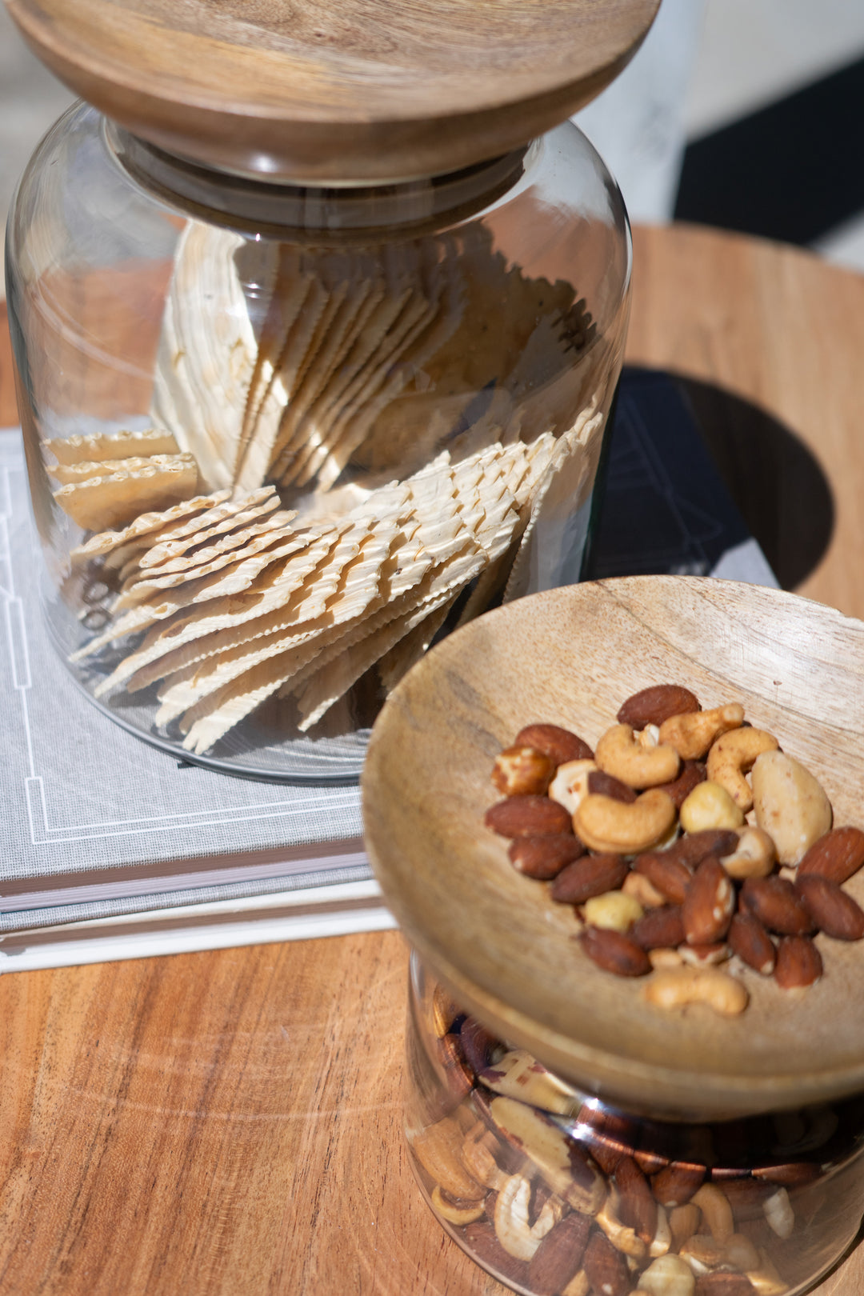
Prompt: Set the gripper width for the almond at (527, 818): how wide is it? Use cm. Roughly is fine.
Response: 1 cm

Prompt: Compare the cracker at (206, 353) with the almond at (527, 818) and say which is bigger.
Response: the cracker

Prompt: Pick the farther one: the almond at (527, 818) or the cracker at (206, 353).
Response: the cracker

